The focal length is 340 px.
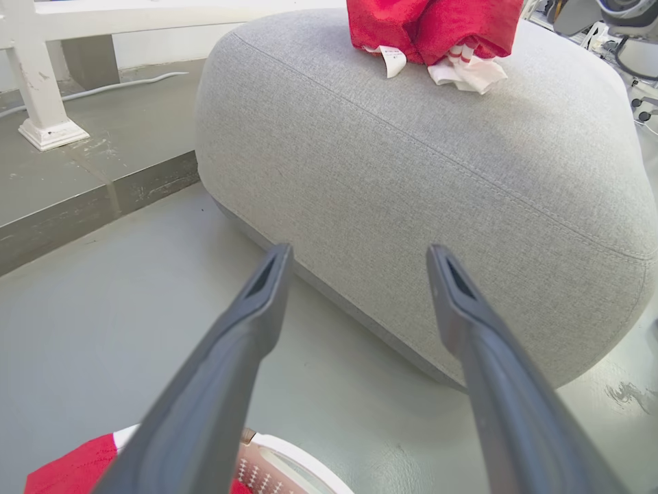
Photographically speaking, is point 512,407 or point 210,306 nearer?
point 512,407

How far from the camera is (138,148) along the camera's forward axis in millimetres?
567

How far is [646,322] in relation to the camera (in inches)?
27.25

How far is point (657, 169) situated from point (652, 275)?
5.826 feet

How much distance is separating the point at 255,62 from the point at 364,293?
28.3 centimetres

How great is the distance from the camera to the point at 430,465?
0.418m

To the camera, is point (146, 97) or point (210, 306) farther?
point (146, 97)

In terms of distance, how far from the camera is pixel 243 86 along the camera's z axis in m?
0.360

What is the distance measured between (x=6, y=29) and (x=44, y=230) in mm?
257

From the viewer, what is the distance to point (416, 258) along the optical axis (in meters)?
0.325

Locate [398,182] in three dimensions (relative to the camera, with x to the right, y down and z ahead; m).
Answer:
(0.065, -0.061, 0.305)

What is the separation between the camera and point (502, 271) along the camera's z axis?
287mm

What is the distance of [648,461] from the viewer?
47.7 centimetres

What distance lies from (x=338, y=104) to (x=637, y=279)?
310mm

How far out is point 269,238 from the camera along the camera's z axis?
1.484 feet

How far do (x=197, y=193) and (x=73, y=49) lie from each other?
0.388m

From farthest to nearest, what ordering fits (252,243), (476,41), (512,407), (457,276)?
(252,243) > (476,41) > (457,276) > (512,407)

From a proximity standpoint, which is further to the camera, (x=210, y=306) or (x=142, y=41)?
(x=142, y=41)

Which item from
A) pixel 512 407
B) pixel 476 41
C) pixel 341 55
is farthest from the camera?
pixel 341 55

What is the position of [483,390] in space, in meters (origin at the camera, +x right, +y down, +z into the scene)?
(0.033, 0.031, 0.070)

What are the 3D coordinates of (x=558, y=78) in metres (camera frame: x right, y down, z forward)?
(0.322, -0.237, 0.434)

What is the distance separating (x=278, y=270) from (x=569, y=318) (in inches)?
11.55

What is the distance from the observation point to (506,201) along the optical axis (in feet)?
0.911
